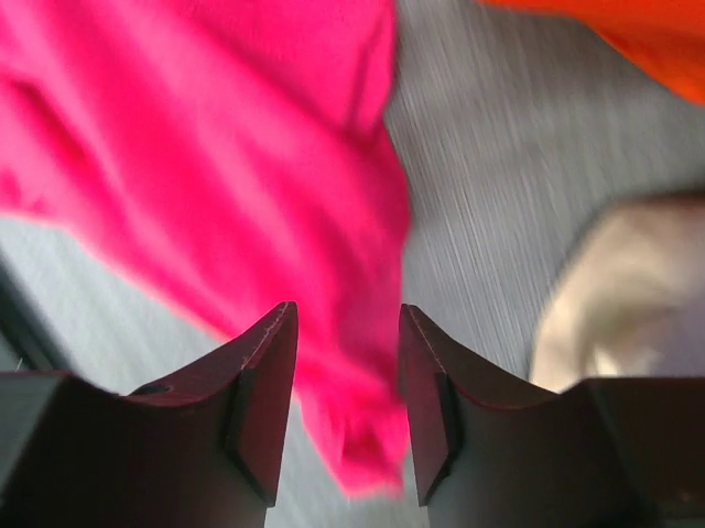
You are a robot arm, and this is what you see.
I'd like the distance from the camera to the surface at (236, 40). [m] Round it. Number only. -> 0.17
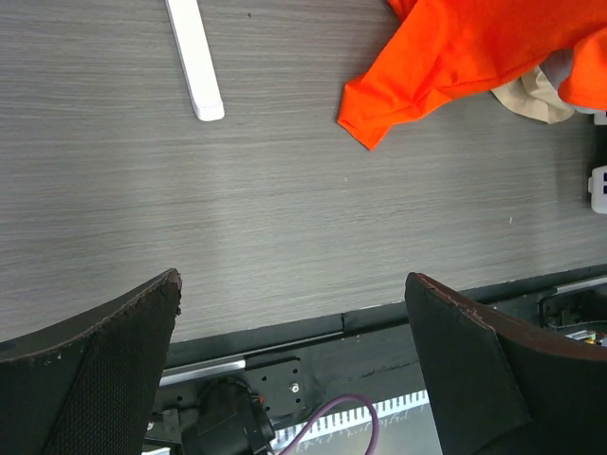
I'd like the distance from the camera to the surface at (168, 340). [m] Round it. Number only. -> 0.13
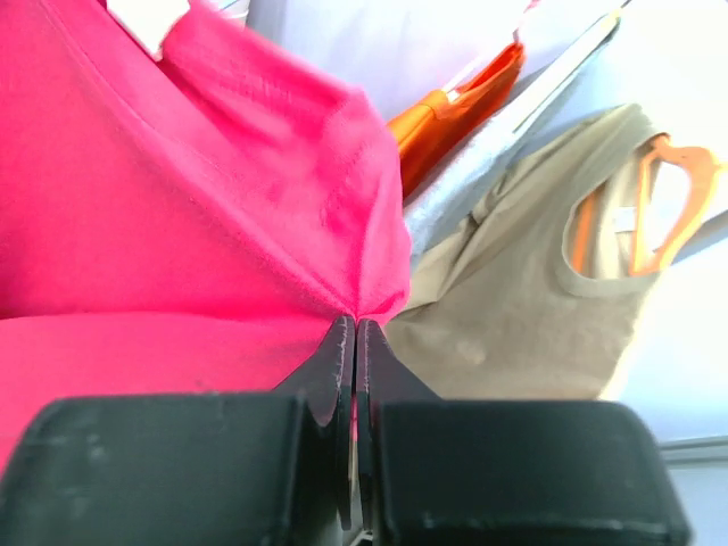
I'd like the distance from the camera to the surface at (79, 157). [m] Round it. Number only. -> 0.19
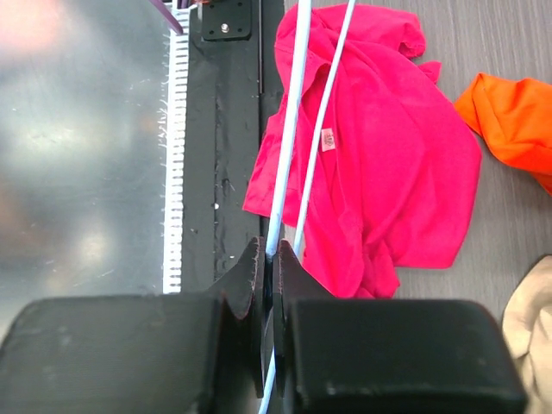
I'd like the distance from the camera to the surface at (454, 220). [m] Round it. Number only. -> 0.39
